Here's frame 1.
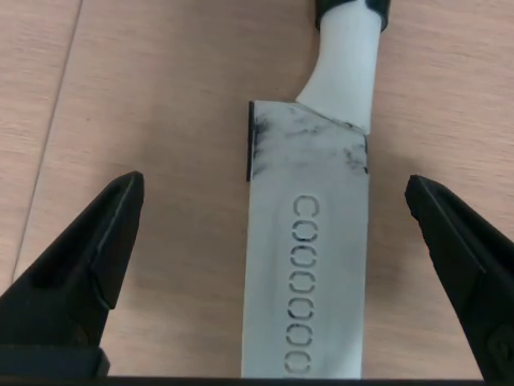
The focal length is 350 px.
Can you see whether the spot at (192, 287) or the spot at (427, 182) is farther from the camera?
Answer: The spot at (192, 287) is deeper.
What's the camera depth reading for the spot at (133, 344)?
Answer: Approximately 5.4 inches.
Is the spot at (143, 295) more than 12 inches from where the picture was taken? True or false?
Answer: False.
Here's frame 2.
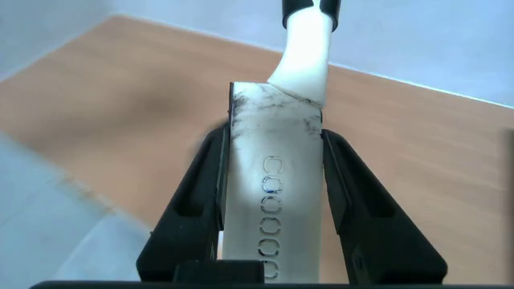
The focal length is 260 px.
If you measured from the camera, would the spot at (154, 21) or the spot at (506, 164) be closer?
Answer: The spot at (506, 164) sits closer.
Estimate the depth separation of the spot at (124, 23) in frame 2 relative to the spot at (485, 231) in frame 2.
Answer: Depth difference is 19.6 inches.
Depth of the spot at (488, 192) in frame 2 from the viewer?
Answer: I'd say 17.0 inches.
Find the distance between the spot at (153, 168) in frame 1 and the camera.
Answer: Around 5.6 inches.
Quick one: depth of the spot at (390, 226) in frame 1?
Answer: Approximately 5.6 inches.
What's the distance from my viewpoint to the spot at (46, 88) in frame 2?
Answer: I'd say 31.0 inches.
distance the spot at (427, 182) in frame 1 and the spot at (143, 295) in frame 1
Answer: Somewhere around 4.4 inches.
